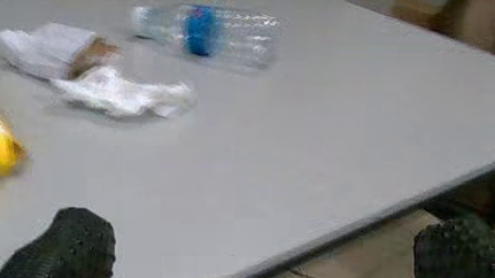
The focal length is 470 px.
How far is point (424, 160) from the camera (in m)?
0.369
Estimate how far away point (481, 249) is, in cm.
8.1
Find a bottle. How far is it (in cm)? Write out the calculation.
Position in the image: (238, 37)
Opposite edges: (132, 20), (273, 44)
Size in the image = √((273 − 132)² + (44 − 20)²) = 143 px
Actual size ≈ 15.4 cm
Depth = focal length × actual size / size in the image = 470 × 15.4 / 143 = 50.6 cm
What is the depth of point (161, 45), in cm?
50.6
